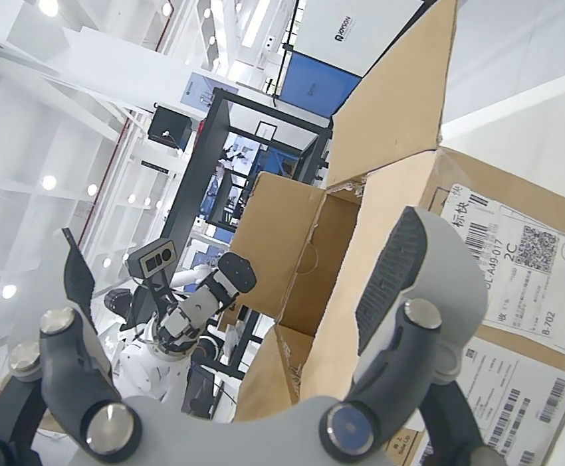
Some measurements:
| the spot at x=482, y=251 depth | 23.4 cm |
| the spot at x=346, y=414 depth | 6.3 cm |
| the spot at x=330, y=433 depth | 6.0 cm |
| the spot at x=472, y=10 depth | 193.9 cm |
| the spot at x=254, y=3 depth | 507.9 cm |
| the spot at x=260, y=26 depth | 510.7 cm |
